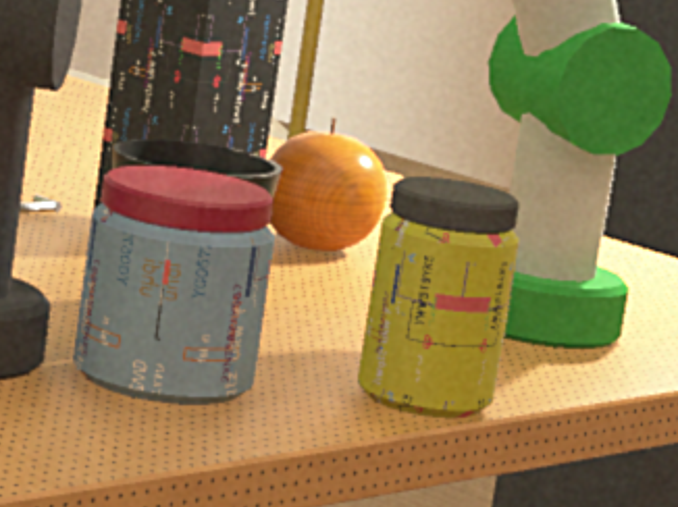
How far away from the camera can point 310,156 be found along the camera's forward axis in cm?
172.0

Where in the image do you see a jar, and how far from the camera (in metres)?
[175, 285], 1.343 metres

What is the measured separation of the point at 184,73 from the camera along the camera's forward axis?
1663mm

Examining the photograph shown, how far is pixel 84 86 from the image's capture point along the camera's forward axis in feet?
7.32

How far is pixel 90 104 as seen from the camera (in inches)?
84.63

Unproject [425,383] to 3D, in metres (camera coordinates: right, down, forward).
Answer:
(0.042, 0.063, 1.400)

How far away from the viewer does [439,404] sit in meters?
1.40

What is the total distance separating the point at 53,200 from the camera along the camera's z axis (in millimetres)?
1757

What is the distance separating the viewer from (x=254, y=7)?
66.03 inches

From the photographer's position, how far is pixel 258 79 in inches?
66.76

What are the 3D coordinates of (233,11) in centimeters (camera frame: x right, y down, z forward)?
(-6.1, -14.2, 166.4)

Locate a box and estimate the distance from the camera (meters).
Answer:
(200, 13), 1.652 meters

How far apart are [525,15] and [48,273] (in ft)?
0.98
